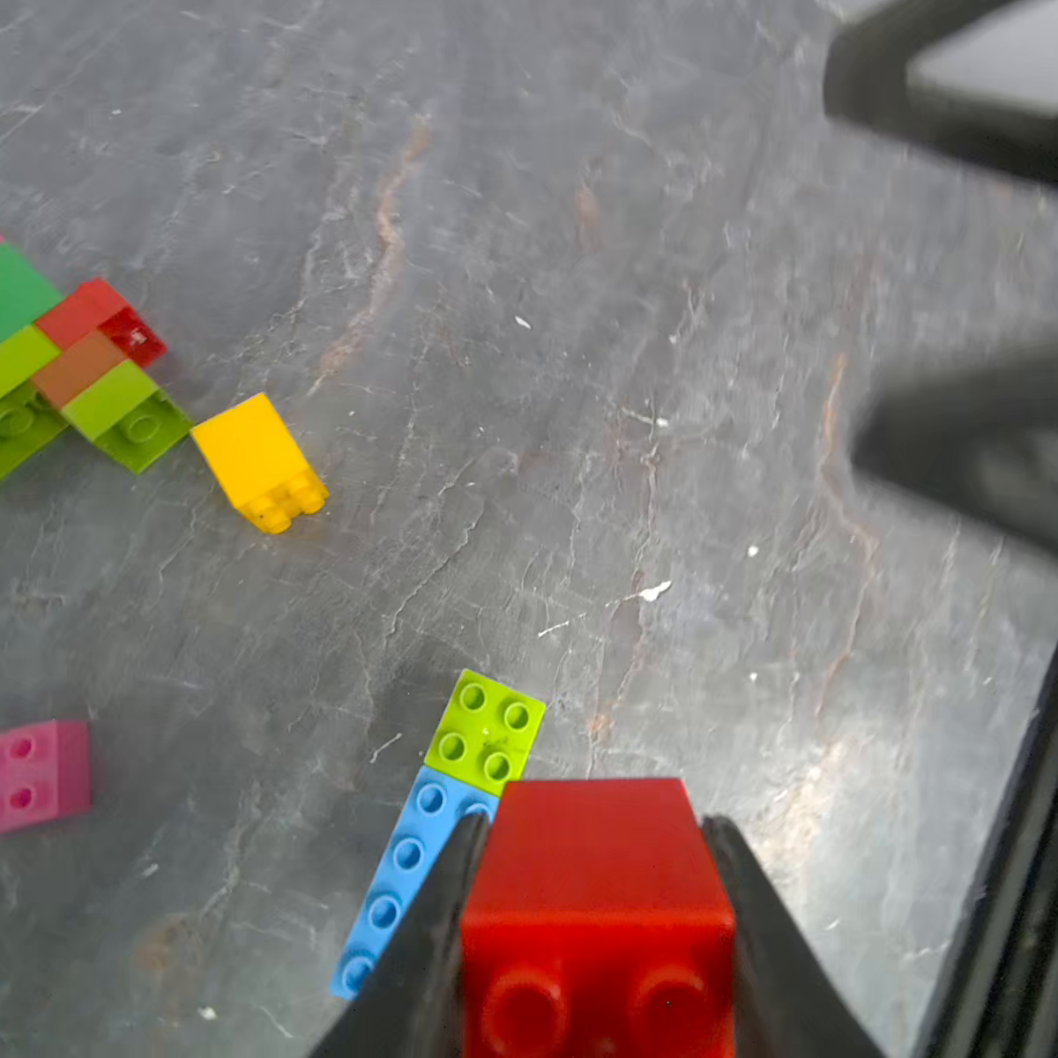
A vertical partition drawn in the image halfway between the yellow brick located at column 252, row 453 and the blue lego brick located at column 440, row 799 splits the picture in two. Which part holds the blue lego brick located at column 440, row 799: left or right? right
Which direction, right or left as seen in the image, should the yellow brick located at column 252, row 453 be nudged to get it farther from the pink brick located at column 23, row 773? right
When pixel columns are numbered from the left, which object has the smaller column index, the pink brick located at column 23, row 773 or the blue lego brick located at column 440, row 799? the pink brick
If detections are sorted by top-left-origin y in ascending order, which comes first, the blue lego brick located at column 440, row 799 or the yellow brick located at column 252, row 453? the yellow brick
